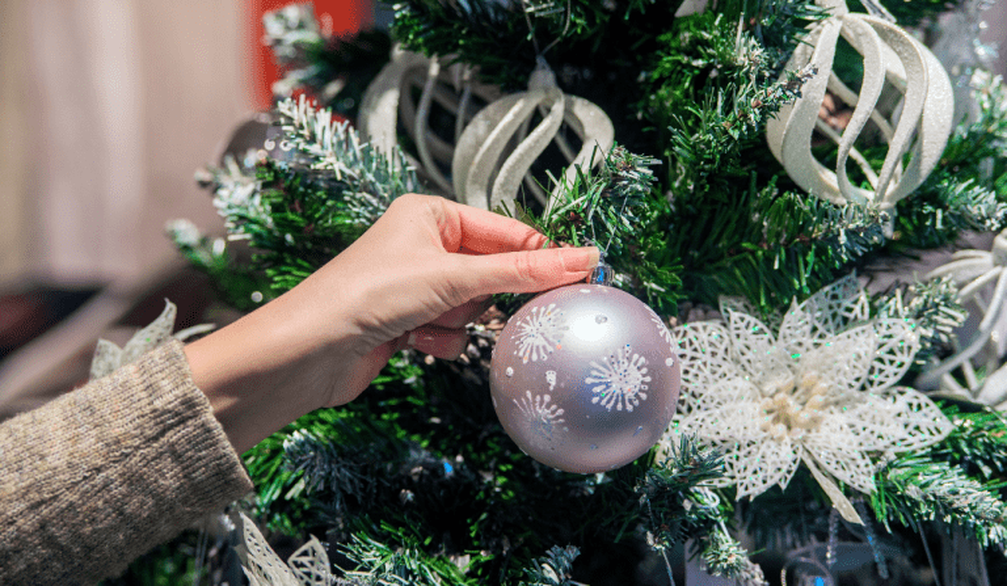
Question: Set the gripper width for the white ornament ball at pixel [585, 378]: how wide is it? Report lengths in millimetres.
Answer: Just about 77 millimetres.

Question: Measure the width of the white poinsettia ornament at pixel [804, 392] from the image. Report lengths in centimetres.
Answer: It measures about 12.1 centimetres.

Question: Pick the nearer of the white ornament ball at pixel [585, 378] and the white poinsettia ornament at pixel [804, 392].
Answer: The white ornament ball is nearer.

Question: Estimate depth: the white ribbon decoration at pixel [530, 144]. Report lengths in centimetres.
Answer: Approximately 35.1 centimetres.

